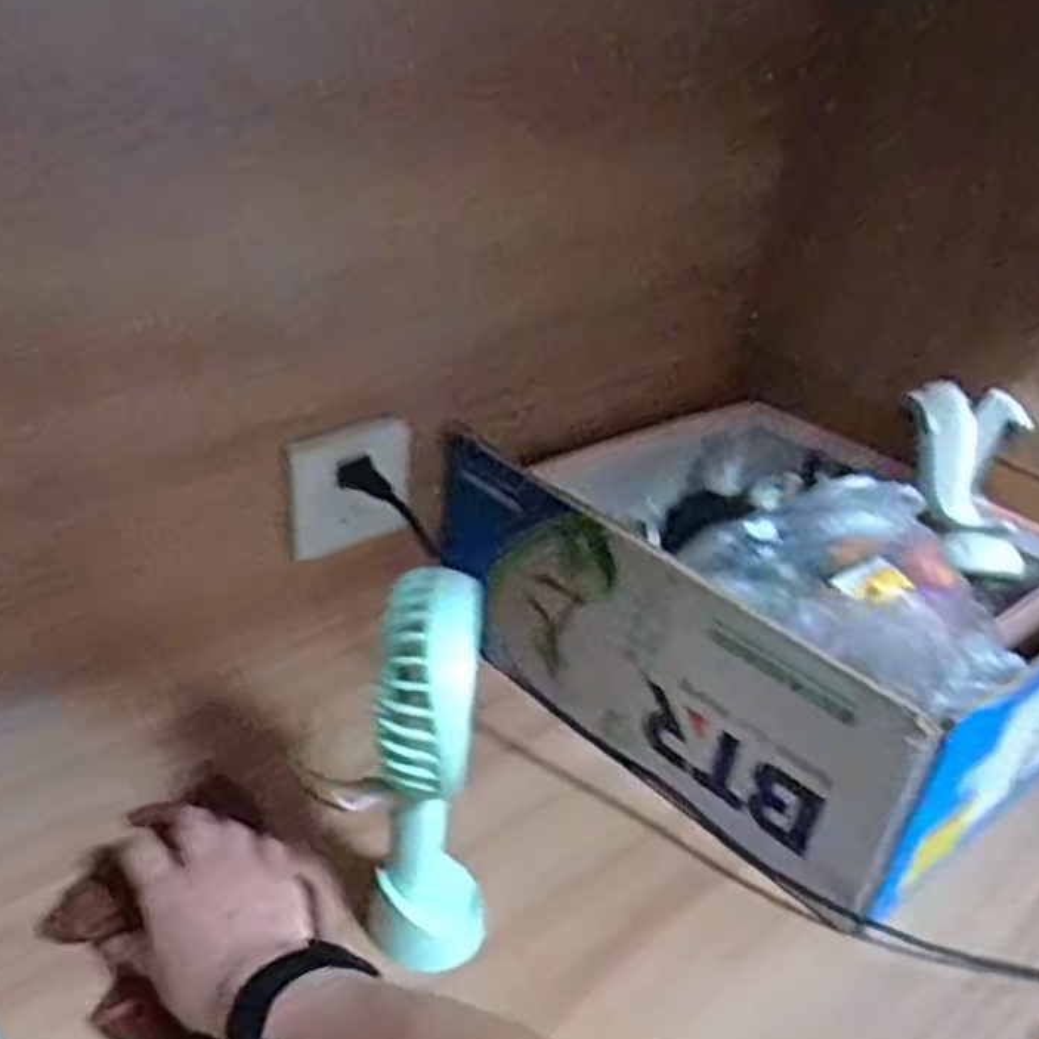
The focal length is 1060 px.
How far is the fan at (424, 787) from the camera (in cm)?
50.9
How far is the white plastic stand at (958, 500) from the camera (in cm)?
74.5
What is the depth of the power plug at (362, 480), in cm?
67.5
